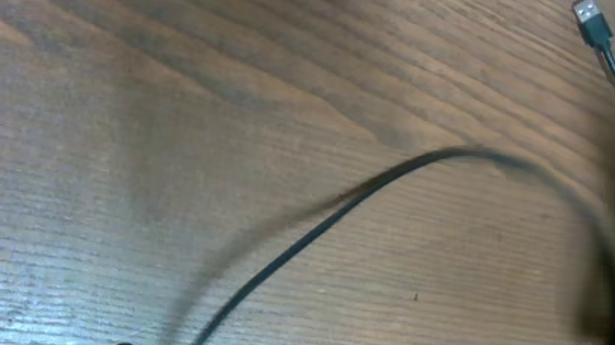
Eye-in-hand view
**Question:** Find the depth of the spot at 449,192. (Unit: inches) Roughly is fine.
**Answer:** 11 inches

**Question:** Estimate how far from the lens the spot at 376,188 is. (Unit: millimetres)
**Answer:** 265 millimetres

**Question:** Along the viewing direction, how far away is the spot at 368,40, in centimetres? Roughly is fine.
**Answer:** 26 centimetres

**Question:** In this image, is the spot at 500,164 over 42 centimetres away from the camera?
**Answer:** No

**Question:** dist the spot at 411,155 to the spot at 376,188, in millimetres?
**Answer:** 28 millimetres

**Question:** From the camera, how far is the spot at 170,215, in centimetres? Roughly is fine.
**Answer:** 23 centimetres

